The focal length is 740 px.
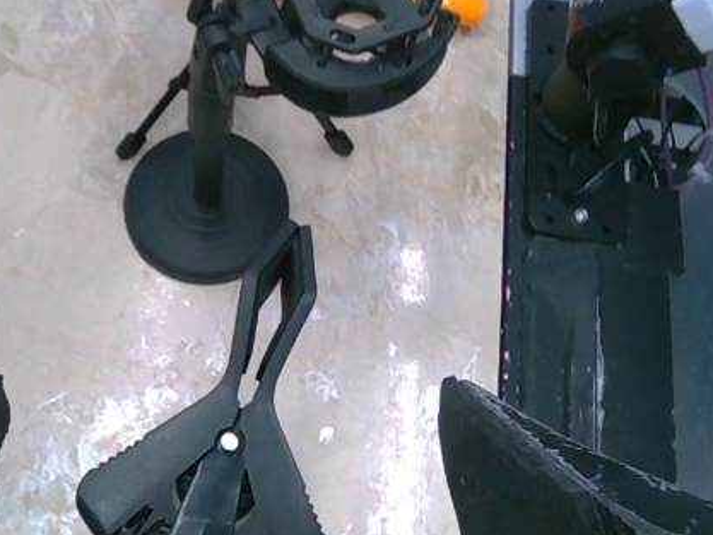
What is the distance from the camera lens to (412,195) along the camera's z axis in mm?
527

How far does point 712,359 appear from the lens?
51.9cm

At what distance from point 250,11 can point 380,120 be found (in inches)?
8.66

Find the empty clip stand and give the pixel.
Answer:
[272, 305]

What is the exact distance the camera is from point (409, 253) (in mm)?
511

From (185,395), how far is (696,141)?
412mm

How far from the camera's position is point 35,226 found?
18.22 inches

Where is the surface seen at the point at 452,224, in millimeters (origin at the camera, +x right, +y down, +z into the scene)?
(64, -30, 525)

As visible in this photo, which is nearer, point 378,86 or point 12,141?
point 378,86

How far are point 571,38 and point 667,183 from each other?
16.3 cm

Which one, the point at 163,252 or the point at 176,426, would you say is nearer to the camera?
the point at 176,426

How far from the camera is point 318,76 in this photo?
0.32 m

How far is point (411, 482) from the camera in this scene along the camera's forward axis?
45.8 cm

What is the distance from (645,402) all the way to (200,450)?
0.42 m

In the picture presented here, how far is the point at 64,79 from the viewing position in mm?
503

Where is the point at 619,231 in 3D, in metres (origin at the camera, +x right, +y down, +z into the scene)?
(0.179, -0.025, 0.535)

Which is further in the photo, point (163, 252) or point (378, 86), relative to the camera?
point (163, 252)

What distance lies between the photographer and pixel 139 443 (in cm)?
14.2
